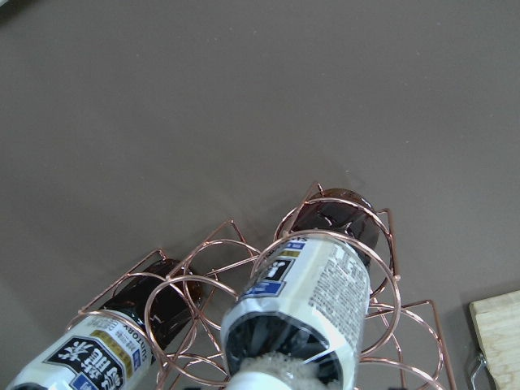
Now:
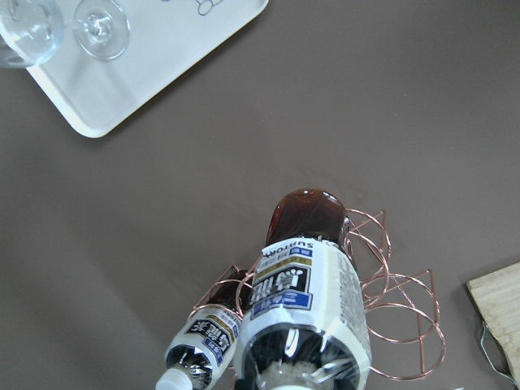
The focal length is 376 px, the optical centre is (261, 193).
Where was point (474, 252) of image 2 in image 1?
[487, 265]
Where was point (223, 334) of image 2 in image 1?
[114, 366]
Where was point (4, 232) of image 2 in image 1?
out of view
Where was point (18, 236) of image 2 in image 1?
out of view
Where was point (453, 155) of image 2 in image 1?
[490, 127]
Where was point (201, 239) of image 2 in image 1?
[113, 208]
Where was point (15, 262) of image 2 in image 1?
out of view
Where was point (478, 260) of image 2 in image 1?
[491, 276]
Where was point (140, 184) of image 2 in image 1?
[25, 116]
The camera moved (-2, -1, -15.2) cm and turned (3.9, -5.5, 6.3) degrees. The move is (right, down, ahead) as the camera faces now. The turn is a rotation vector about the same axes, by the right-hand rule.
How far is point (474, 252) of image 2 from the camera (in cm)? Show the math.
Match in image 1: (487, 265)
Lens distortion: small
With the camera's turn undone = (487, 265) rotated by (-3.9, 5.5, -6.3) degrees = (552, 268)
Parallax in x = 552 − 474 = 78 px
Pixels from centre = 552 − 261 = 291 px
Depth = (focal length × move right − pixels from centre × move ahead) / parallax = (376 × (-2) − 291 × (-15.2)) / 78 = (-752 − (-4423.2)) / 78 = 3671.2 / 78 = 47.1 cm
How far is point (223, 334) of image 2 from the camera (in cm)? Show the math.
Match in image 1: (114, 366)
Lens distortion: small
With the camera's turn undone = (114, 366) rotated by (-3.9, 5.5, -6.3) degrees = (171, 406)
Parallax in y = 406 − 334 = 72 px
Pixels from centre = 406 − 193 = 213 px
Depth = (focal length × move down − pixels from centre × move ahead) / parallax = (376 × (-1) − 213 × (-15.2)) / 72 = (-376 − (-3237.6)) / 72 = 2861.6 / 72 = 39.7 cm
